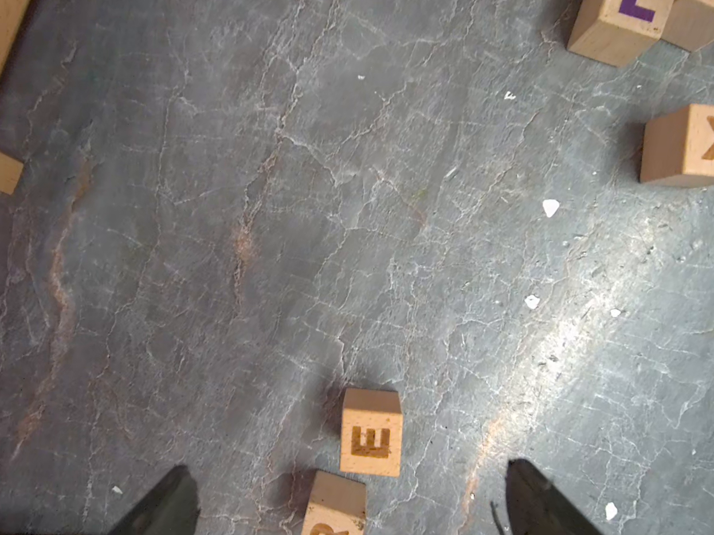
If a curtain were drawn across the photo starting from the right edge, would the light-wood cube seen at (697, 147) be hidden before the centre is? Yes
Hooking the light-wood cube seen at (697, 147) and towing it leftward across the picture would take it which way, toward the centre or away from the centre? Toward the centre
